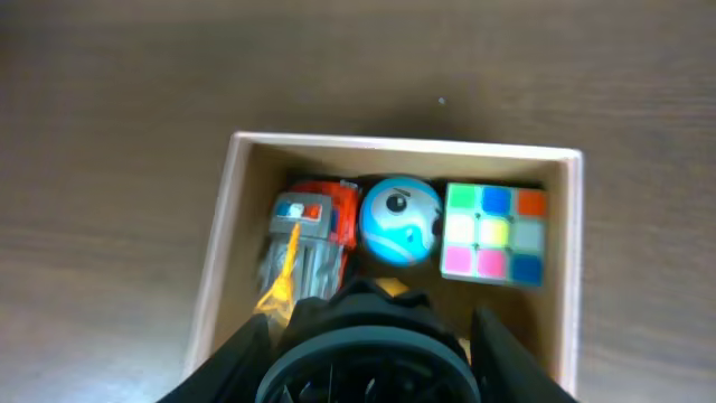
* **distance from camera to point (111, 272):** 34.8 centimeters
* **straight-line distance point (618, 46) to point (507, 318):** 22.6 centimeters
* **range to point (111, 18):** 42.5 centimeters
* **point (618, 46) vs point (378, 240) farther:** point (618, 46)
